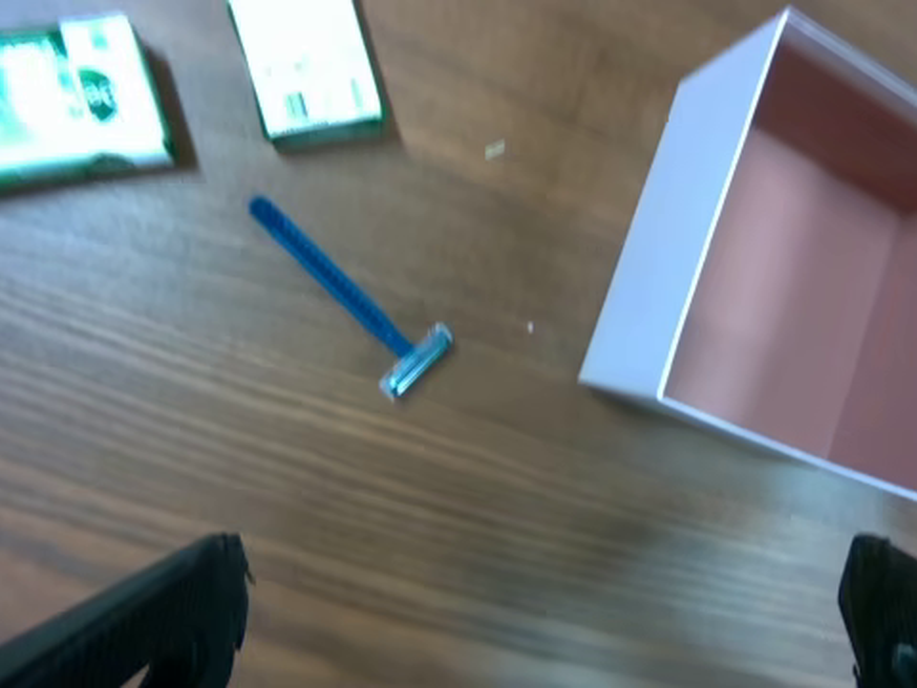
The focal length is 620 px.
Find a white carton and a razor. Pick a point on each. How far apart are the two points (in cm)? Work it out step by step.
White carton: at (308, 69), depth ≈ 28.0 cm
Razor: at (346, 302), depth ≈ 30.8 cm
Difference across the image ≈ 10.5 cm
Depth difference = 30.8 − 28.0 = 2.8 cm
Distance = √(difference across the image² + depth difference²) = √(10.5² + 2.8²) = 10.9 cm
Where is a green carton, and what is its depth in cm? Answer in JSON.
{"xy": [50, 102], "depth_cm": 24.9}
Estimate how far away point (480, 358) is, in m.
0.335
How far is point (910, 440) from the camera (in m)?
0.359
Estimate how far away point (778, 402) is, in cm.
39.7
